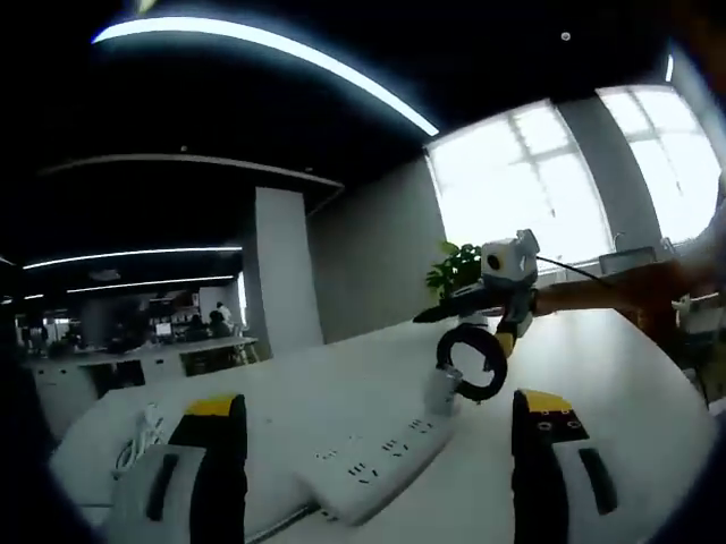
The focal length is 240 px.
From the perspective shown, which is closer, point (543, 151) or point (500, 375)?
point (500, 375)

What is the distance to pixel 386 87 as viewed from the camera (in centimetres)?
141.4

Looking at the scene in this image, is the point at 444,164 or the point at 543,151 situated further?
the point at 444,164

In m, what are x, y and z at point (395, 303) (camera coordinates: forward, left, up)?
(2.868, -0.252, -0.208)

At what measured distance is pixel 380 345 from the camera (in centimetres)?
88.0

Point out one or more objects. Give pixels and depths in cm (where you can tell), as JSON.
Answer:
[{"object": "black coiled cable", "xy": [477, 359]}, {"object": "potted plant", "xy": [454, 269], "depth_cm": 95.6}, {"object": "white desk", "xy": [613, 384]}, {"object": "white charger", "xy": [440, 391], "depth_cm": 24.3}, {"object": "white power strip", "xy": [376, 459], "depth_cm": 17.5}]

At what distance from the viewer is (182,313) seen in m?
3.704

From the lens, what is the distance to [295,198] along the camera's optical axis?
2.955m

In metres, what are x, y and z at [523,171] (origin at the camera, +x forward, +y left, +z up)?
(1.840, -1.474, 1.129)

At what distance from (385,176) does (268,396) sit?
9.755 feet

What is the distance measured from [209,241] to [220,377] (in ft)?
13.846

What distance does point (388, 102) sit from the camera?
158.0 centimetres

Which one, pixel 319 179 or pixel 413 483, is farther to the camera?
pixel 319 179

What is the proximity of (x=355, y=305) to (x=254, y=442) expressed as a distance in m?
3.046

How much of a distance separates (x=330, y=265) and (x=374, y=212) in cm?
109.9

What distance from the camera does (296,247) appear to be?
2878 mm

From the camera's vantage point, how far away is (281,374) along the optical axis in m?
0.631

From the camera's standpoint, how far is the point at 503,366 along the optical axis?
0.651 ft
